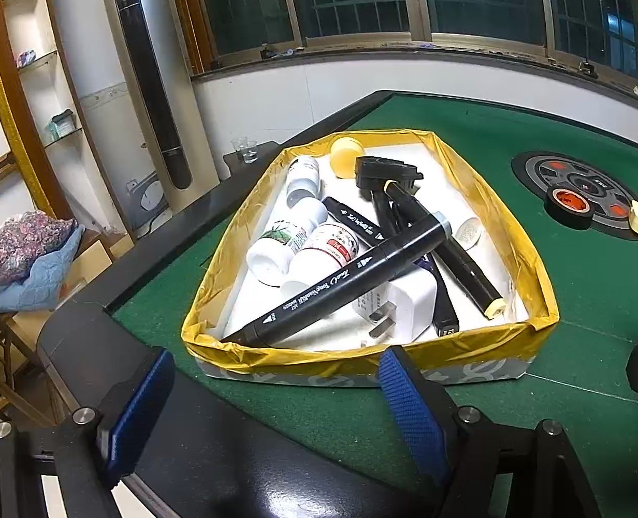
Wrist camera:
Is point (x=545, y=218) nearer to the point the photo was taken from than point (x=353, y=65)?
Yes
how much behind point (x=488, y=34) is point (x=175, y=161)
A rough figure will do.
About 55cm
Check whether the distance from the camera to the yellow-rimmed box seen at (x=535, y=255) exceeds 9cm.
Yes
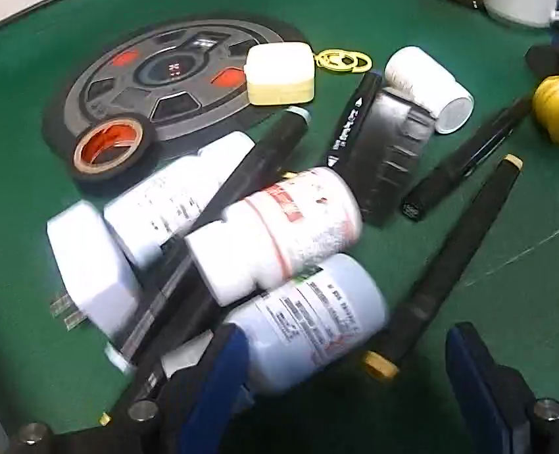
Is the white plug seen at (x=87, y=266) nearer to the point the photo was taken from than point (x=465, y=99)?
Yes
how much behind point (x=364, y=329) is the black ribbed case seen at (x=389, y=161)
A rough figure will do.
About 3cm
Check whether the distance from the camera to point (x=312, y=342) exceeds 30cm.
No
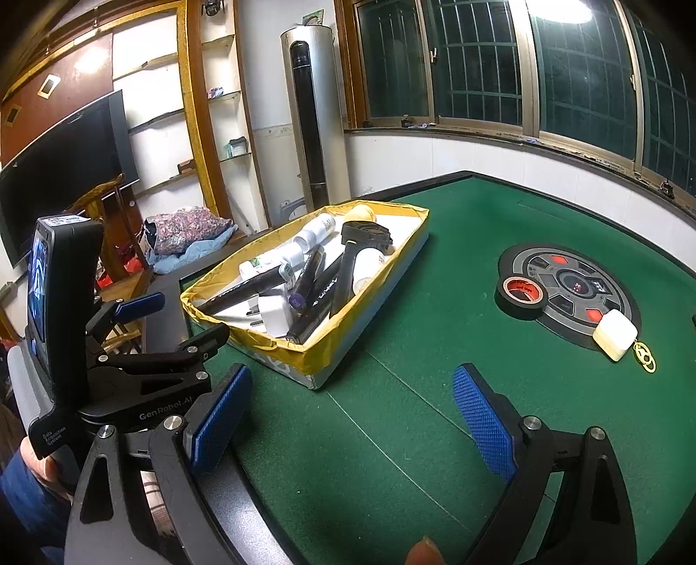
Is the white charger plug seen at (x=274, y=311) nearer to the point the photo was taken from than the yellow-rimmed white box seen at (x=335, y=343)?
No
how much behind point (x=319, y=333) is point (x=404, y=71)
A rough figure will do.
About 116cm
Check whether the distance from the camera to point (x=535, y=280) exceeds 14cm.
Yes
